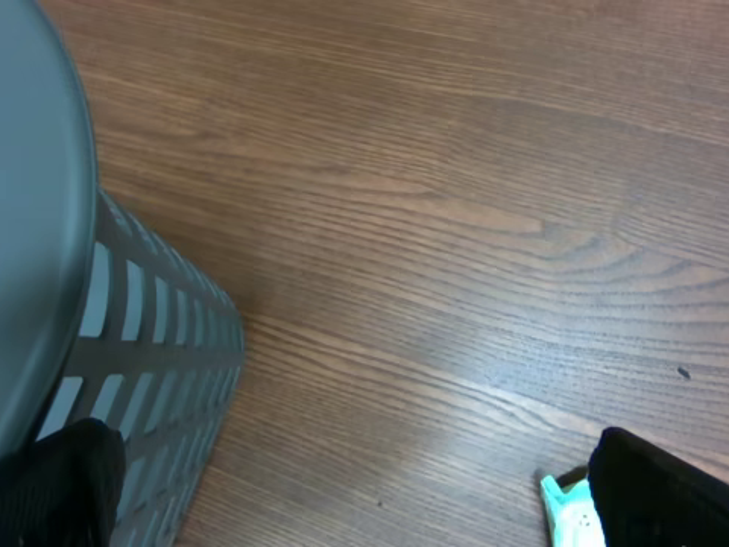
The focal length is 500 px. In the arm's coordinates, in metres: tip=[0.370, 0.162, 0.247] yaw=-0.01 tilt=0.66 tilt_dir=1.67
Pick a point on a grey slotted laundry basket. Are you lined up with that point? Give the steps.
Grey slotted laundry basket: at (35, 297)
Spot straight below the gripper: (383, 396)
Error right in the picture ≈ -0.051 m
Error up in the picture ≈ 0.026 m
Picture right, in the arm's axes = (cos(yaw), sin(yaw)) = (cos(-0.01), sin(-0.01)) = (1.000, -0.010)
Picture up, in the arm's axes = (-sin(yaw), cos(yaw)) = (0.010, 1.000)
Move = error right · picture right + error up · picture up = -0.051 · (1.000, -0.010) + 0.026 · (0.010, 1.000) = (-0.051, 0.027) m
Target = tip + move = (0.370, 0.162) + (-0.051, 0.027) = (0.319, 0.189) m
Length of the move = √((-0.051)² + 0.027²) = 0.058 m
Lined up (within 0.02 m)? 0.058 ≥ 0.02, so no
